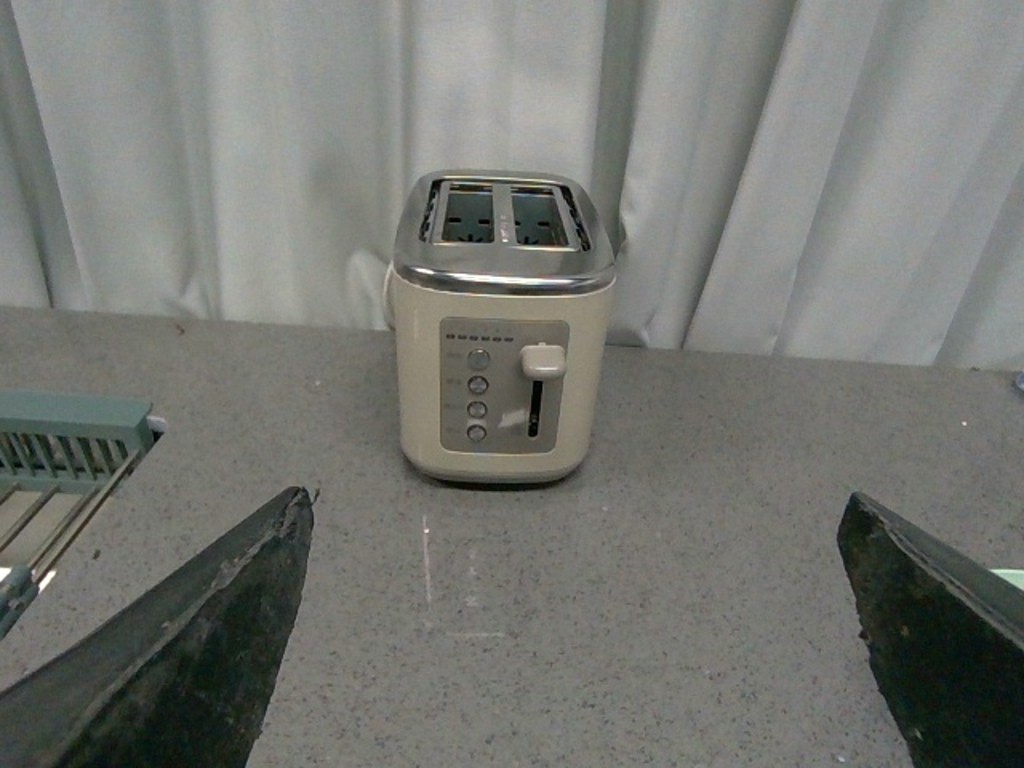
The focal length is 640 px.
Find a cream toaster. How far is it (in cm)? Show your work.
Location: (503, 268)
Opposite edges: (396, 327), (605, 327)
Apparent size = 605 - 396 = 209 px
Physical size: about 14.1 cm
Depth = focal length * physical size / apparent size = 640 * 14.1 / 209 = 43.2 cm
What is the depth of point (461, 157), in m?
0.618
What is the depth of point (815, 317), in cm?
68.7
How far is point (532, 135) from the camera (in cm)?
60.2
